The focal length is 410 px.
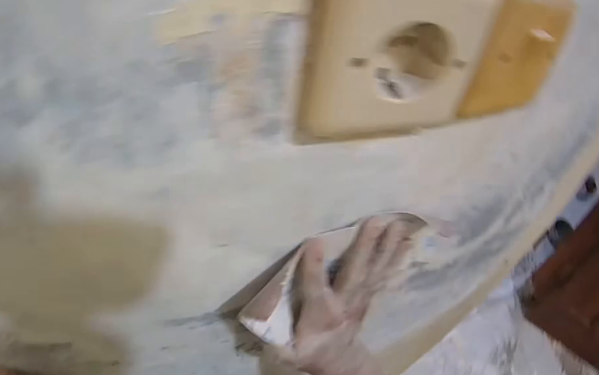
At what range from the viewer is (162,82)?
136mm

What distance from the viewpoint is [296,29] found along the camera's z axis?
0.14 m

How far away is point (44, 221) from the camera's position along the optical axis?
15.5 cm

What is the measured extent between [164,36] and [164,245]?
0.389ft

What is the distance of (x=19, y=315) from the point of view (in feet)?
0.66

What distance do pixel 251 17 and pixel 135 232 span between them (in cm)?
11.8

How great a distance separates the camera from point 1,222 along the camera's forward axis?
0.471 ft

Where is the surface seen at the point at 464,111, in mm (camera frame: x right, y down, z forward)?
(86, -40, 195)

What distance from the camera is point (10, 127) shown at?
0.12 m

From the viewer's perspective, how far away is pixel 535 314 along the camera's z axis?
1.63 metres

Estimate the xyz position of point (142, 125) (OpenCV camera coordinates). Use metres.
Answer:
(-0.058, -0.024, 0.145)

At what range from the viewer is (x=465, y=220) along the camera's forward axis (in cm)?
35.2

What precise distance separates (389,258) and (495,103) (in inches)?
5.93

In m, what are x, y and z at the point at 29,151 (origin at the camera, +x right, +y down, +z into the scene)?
(-0.099, -0.016, 0.127)

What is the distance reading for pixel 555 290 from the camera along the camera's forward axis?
1.53 metres
